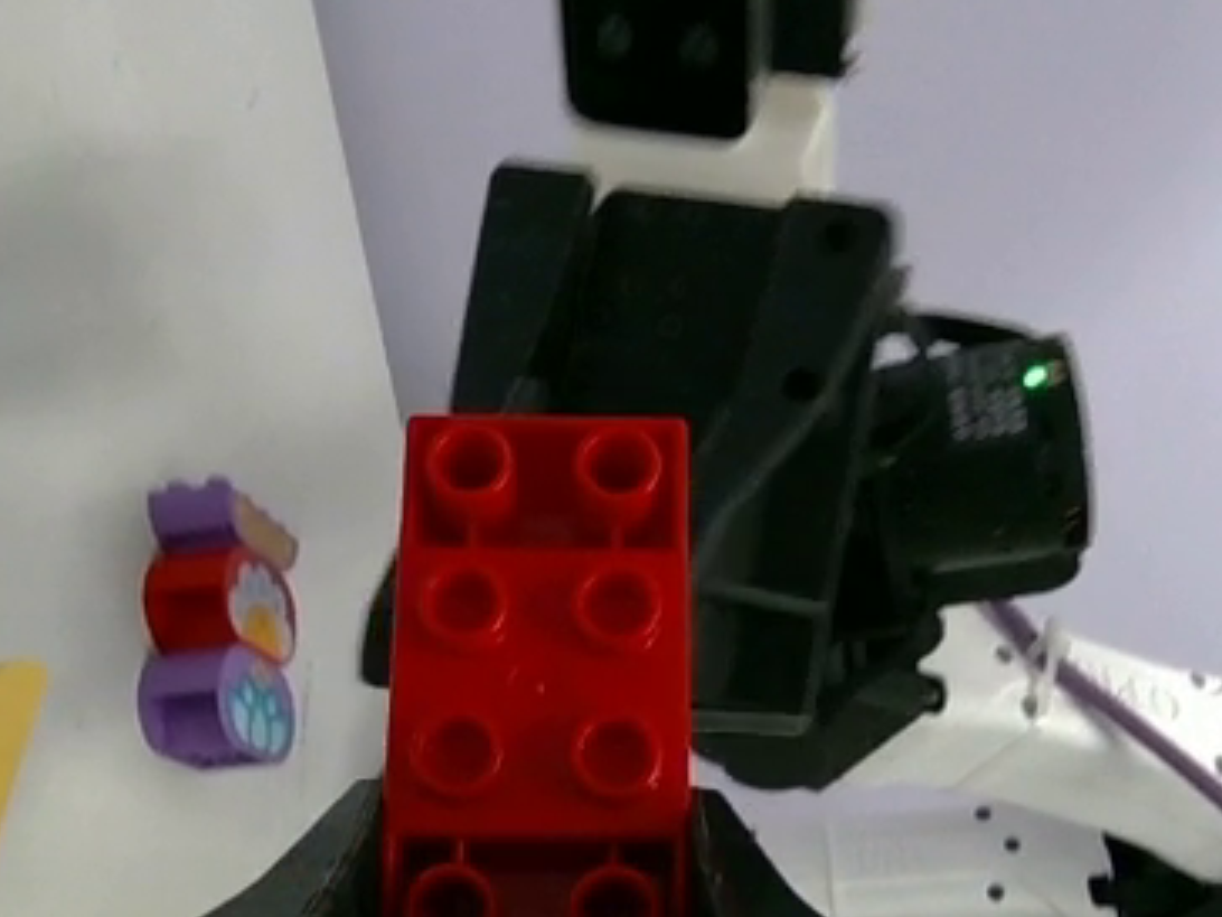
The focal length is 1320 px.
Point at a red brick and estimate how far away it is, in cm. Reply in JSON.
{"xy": [542, 703], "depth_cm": 13.3}
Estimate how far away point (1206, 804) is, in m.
0.46
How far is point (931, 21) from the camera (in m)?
0.70
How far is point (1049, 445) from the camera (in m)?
0.31
